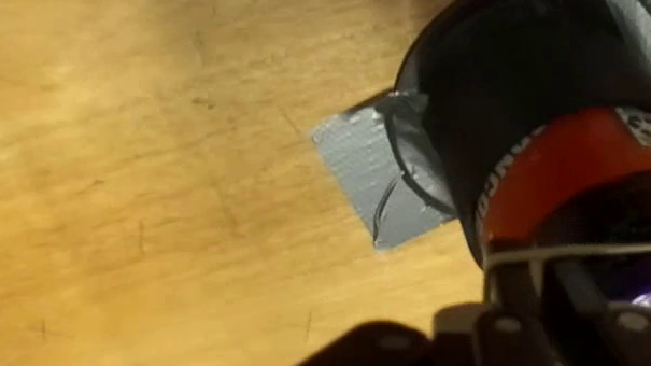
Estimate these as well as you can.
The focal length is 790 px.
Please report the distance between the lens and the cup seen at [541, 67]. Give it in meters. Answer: It's roughly 0.244m from the lens.
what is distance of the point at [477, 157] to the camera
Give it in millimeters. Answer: 241mm, roughly.
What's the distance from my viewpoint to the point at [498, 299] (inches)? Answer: Somewhere near 5.4in.
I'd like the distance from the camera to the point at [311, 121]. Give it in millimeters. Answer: It's roughly 299mm from the lens.
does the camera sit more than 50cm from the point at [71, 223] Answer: No.
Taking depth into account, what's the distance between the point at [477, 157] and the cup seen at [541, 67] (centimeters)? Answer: roughly 3.6cm
